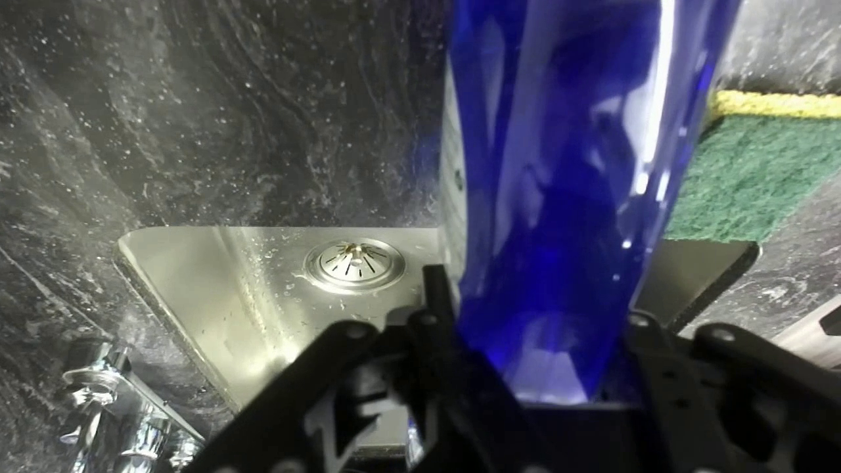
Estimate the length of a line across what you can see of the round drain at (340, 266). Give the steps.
True size ≈ 11.3 cm
Edge pixels: (307, 270), (402, 259)
Apparent size = √((402 - 307)² + (270 - 259)²) = 96 px
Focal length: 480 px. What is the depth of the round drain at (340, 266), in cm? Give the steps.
Depth = focal length × true size / apparent size = 480 × 11.3 / 96 = 56.5 cm
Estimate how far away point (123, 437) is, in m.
0.43
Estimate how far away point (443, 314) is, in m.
0.13
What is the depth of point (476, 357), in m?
0.10
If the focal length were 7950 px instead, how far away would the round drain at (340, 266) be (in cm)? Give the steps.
Depth = focal length × true size / apparent size = 7950 × 11.3 / 96 = 935.8 cm
